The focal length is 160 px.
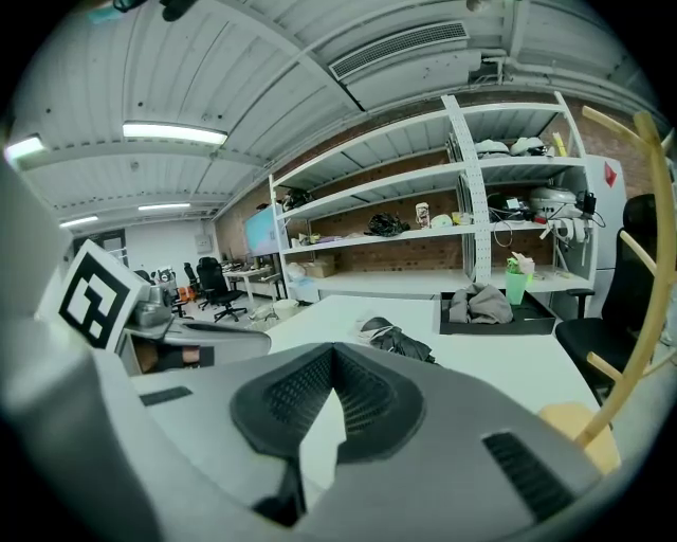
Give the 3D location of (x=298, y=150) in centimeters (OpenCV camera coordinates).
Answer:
(-60.4, -180.4, 215.3)

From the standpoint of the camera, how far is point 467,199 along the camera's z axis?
3.963 ft

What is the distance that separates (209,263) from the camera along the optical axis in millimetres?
2554

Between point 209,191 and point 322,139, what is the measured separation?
3260mm

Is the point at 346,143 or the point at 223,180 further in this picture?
the point at 223,180

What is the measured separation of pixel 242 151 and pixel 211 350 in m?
3.294

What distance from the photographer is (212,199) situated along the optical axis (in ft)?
11.137

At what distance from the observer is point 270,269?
111.42 inches

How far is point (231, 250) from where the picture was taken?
420.4 centimetres

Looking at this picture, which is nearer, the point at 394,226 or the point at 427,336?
the point at 427,336

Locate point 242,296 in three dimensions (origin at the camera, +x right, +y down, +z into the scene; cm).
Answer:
(-233.5, 75.6, 358.3)

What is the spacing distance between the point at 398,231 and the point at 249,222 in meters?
2.534

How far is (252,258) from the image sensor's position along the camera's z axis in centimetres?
317.3

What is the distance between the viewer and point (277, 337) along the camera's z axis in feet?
1.490

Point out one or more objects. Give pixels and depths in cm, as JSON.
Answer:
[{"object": "umbrella", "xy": [398, 341], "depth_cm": 29.1}]

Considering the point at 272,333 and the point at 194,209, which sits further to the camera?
the point at 194,209

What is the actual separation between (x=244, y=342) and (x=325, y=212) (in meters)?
2.016

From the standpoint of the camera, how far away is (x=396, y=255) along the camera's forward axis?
70.36 inches
